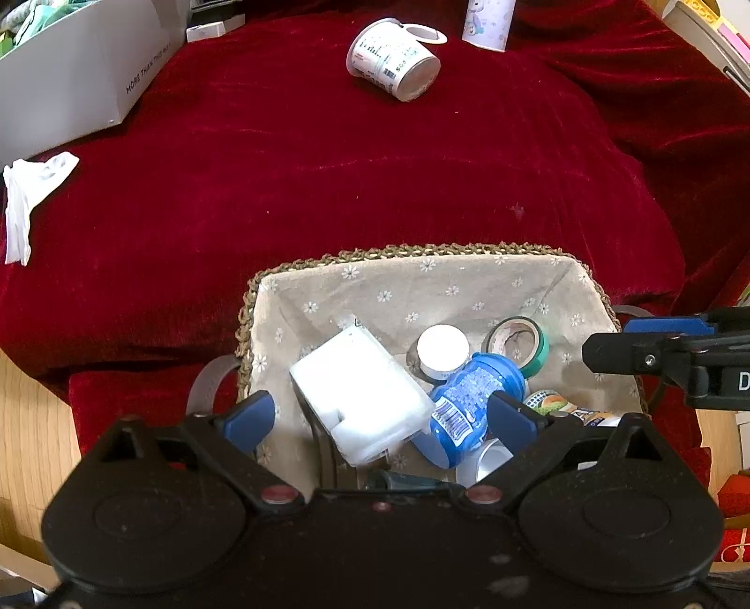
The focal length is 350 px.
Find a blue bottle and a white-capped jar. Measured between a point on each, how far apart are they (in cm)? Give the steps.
Blue bottle: at (473, 398), depth ≈ 21.3 cm
White-capped jar: at (443, 348), depth ≈ 24.7 cm
Offset in the image plane ≈ 3.2 cm
Depth offset = 24.7 − 21.3 = 3.4 cm
Straight-line distance = √(offset in the image plane² + depth offset²) = √(3.2² + 3.4²) = 4.7 cm
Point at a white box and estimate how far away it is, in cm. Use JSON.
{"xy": [361, 393], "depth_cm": 18.4}
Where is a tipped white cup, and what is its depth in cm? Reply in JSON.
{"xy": [391, 58], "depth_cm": 24.0}
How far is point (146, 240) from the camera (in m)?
0.19
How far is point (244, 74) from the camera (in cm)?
26.8
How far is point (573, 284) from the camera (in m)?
0.23
